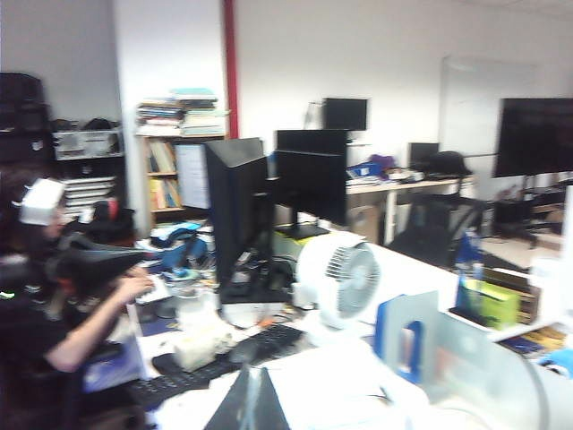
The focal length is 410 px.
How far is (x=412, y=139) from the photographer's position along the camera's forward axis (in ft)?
15.471

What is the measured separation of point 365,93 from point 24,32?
119.46 inches

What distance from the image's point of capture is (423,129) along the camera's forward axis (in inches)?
187.69

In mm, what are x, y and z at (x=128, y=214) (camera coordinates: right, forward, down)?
(-1085, 2714, 6)

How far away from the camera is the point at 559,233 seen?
181.27 inches

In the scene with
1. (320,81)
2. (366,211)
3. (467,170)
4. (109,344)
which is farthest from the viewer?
(320,81)

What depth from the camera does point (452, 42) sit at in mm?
4692

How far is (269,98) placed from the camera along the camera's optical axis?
12.529 feet

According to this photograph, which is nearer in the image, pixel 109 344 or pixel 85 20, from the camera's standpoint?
pixel 109 344

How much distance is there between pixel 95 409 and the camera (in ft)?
4.727

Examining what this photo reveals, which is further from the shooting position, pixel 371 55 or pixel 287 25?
pixel 371 55

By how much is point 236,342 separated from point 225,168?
0.444m

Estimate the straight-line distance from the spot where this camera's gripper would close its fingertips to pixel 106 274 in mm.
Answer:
404

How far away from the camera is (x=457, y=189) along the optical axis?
2412 mm

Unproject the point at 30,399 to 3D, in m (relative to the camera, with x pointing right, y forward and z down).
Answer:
(-0.856, 1.334, 0.608)

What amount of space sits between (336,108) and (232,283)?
3.118 m

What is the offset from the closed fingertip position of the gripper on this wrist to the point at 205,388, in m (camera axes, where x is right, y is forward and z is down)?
(-0.185, 0.824, 0.355)

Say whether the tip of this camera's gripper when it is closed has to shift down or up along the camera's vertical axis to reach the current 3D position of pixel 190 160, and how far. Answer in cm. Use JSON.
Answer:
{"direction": "up", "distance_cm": 28.4}

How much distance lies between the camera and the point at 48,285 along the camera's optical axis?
0.421 meters

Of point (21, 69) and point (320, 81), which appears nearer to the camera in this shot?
point (21, 69)

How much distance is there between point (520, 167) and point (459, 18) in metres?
1.825

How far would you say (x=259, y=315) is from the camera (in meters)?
1.271

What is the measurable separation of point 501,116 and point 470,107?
2.215 ft

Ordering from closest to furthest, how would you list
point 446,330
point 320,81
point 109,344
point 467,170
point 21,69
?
point 446,330 < point 109,344 < point 467,170 < point 21,69 < point 320,81

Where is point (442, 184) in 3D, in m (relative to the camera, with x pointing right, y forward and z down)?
(1.536, 4.151, -0.301)

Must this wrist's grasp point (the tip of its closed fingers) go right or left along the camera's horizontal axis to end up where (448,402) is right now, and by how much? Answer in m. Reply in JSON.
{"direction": "right", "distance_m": 0.351}

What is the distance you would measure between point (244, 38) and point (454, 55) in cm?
256.4
